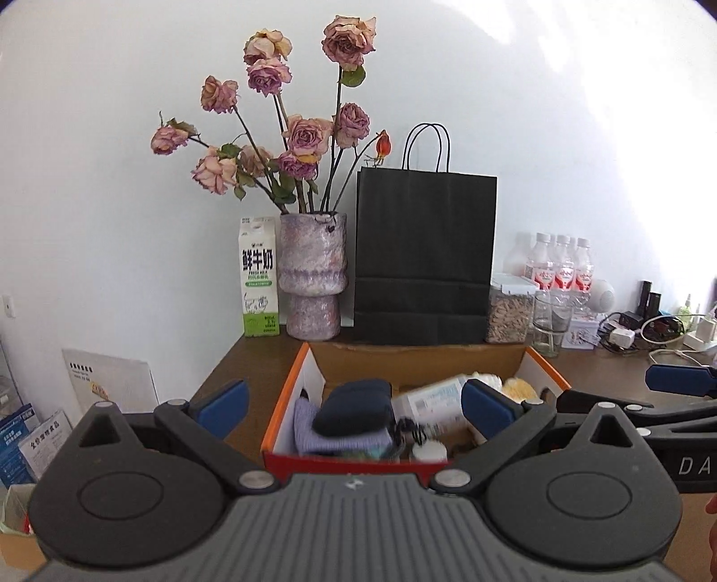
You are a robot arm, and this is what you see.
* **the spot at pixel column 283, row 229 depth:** 0.593 metres
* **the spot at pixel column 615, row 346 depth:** 0.579 metres
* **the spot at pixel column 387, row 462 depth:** 0.238 metres
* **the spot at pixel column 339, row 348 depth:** 0.456 metres
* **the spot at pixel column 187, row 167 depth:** 0.660 metres
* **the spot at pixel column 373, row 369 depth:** 0.462 metres
